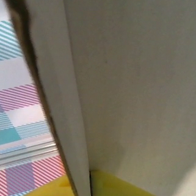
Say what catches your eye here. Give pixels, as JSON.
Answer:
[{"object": "paper box", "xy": [161, 52]}]

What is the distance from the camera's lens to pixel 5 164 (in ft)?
2.537

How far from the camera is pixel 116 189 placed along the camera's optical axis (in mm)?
76

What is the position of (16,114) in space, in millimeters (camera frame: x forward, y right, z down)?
(607, -209, 42)

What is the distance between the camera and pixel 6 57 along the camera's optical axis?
439mm

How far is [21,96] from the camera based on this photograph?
55.2 cm

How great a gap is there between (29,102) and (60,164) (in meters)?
0.298

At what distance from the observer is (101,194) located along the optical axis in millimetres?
73

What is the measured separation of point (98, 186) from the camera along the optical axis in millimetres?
79

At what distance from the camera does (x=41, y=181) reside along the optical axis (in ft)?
2.489

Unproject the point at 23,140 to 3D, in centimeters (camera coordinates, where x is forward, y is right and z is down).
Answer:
(73.9, -23.3, 13.4)

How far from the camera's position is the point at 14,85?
0.510m
